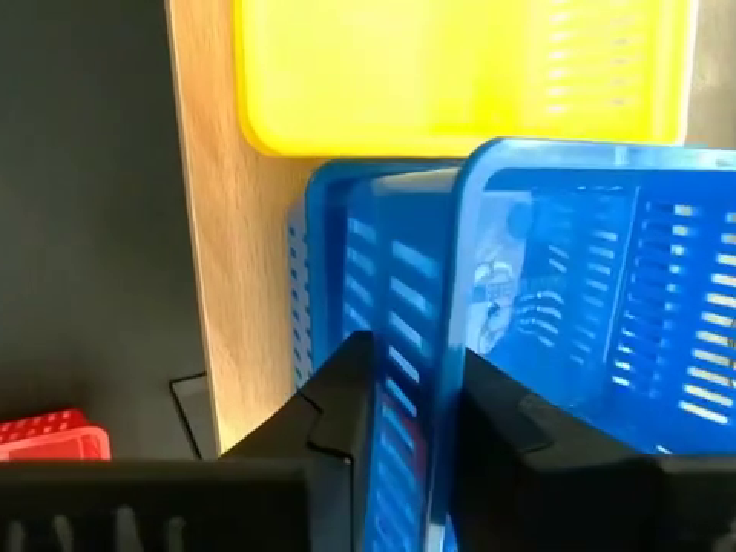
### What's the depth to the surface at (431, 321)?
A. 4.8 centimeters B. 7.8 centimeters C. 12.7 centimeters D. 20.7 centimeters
B.

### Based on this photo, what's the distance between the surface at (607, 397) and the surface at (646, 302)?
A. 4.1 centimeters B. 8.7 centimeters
A.

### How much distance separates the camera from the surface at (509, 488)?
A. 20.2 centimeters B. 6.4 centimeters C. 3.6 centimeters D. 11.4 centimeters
B.

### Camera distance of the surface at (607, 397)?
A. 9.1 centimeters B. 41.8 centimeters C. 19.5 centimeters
C.

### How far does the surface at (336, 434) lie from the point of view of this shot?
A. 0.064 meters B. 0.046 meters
A.

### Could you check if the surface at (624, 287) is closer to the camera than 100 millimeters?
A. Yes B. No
B.

